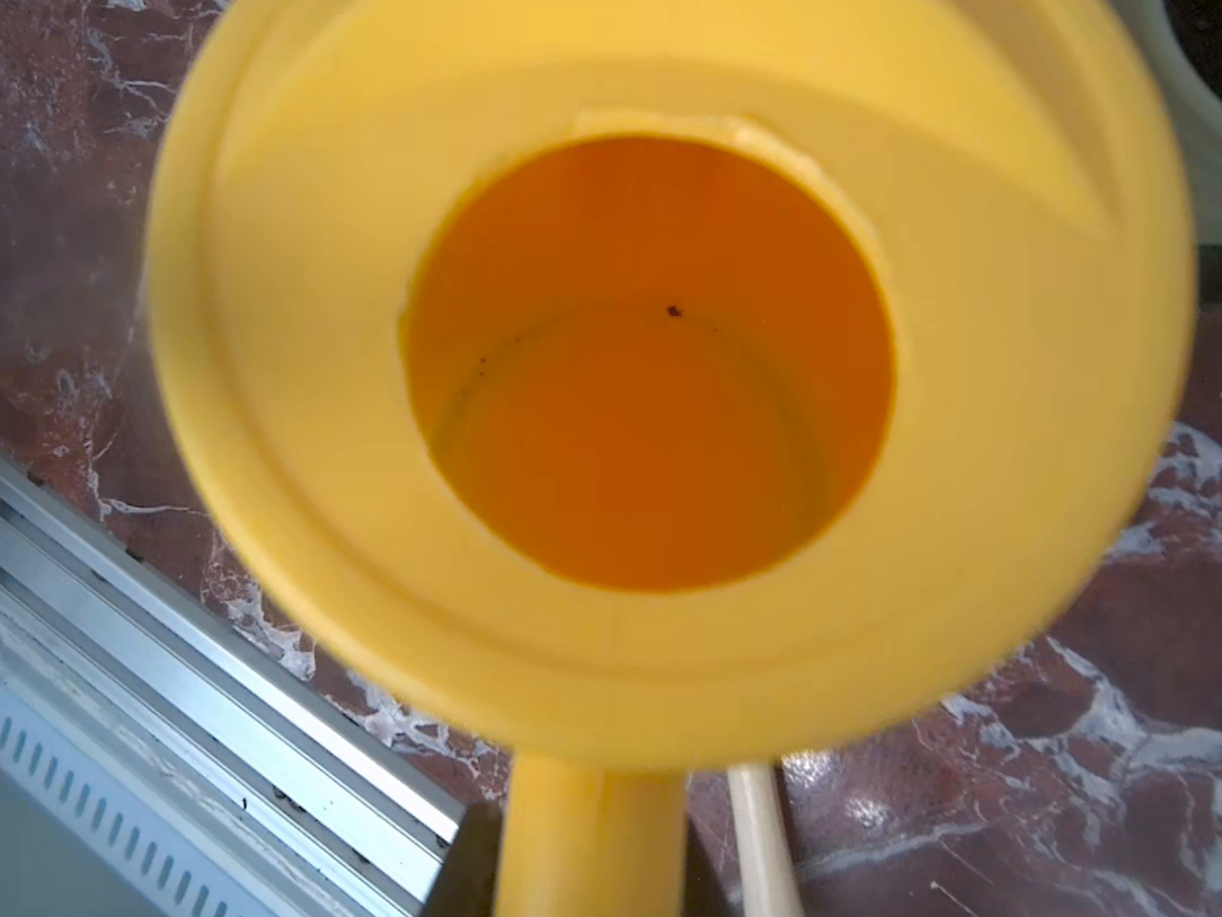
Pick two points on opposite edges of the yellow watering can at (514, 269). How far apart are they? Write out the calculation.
Physical span ≈ 8.5 cm
Edge pixels: (227, 13), (973, 679)
Apparent span = √((973 − 227)² + (679 − 13)²) = 1000 px
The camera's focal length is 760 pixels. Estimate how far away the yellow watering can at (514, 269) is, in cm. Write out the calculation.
Depth = focal length × physical span / apparent span = 760 × 8.5 / 1000 = 6.5 cm
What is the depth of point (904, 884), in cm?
26.8
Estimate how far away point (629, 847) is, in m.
0.06
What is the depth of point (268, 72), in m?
0.07
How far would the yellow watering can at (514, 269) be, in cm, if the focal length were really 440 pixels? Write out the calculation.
Depth = focal length × physical span / apparent span = 440 × 8.5 / 1000 = 3.7 cm
